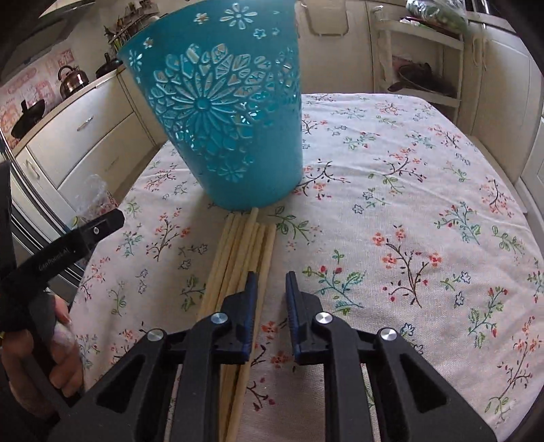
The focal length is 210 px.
camera distance difference the desk at (x=425, y=190) vs the upright blue basket at (x=224, y=116)	1.7 inches.
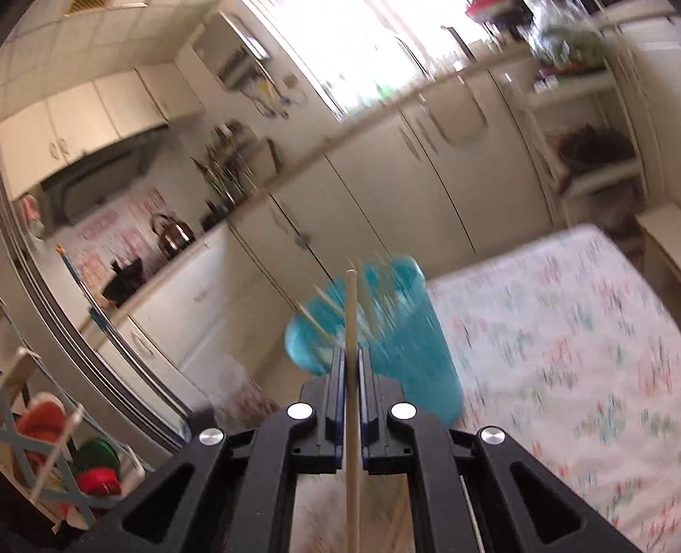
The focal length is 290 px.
camera distance difference the point at (x=397, y=481) vs the holder at (x=398, y=341)	1.2 inches.
